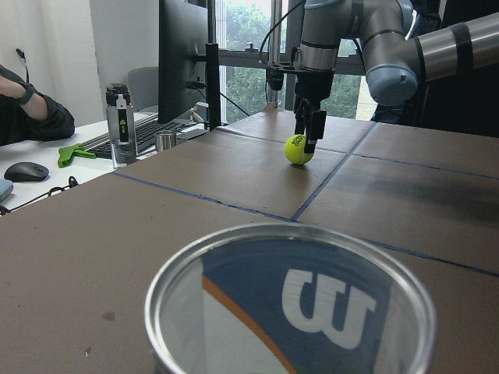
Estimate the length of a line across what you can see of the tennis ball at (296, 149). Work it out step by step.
True size: about 6.5 cm
Edges: (291, 137), (303, 164)
Size in the image = sqrt((303 - 291)^2 + (164 - 137)^2) = 30 px
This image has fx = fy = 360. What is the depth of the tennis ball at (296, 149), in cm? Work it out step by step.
Depth = focal length * true size / size in the image = 360 * 6.5 / 30 = 78.0 cm
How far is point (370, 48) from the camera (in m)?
0.635
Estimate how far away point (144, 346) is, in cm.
34.2
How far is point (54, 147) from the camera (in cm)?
119.9
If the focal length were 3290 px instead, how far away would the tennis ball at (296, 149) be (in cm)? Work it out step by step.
Depth = focal length * true size / size in the image = 3290 * 6.5 / 30 = 712.8 cm
